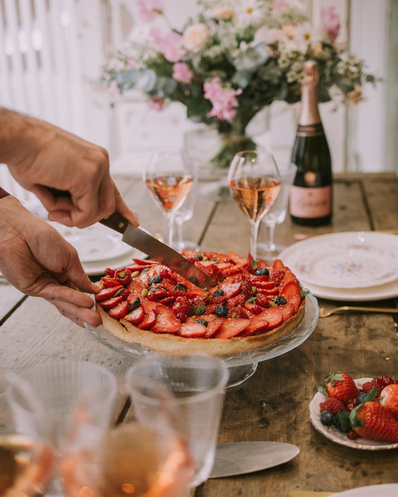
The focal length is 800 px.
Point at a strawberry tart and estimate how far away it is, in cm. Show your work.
Location: (198, 310)
Edge pixels: (97, 305), (304, 302)
Span in pixels = √((304 − 97)² + (305 − 302)²) = 207 px
Actual span ≈ 26.6 cm
Depth = focal length × actual span / span in pixels = 800 × 26.6 / 207 = 102.8 cm
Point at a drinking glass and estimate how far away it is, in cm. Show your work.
Location: (186, 402)
Edge pixels: (159, 354), (212, 466)
Span in pixels = √((212 − 159)² + (466 − 354)²) = 124 px
Actual span ≈ 11.3 cm
Depth = focal length × actual span / span in pixels = 800 × 11.3 / 124 = 72.9 cm
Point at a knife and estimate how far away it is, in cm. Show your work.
Location: (151, 246)
Edge pixels: (47, 187), (214, 285)
Span in pixels = √((214 − 47)² + (285 − 187)²) = 194 px
Actual span ≈ 25.9 cm
Depth = focal length × actual span / span in pixels = 800 × 25.9 / 194 = 106.8 cm
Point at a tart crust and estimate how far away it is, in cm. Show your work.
Location: (198, 343)
Edge pixels: (104, 326), (295, 328)
Span in pixels = √((295 − 104)² + (328 − 326)²) = 191 px
Actual span ≈ 23.0 cm
Depth = focal length × actual span / span in pixels = 800 × 23.0 / 191 = 96.3 cm
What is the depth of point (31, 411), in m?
0.698
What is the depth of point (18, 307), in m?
1.218
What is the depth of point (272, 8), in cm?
169.9
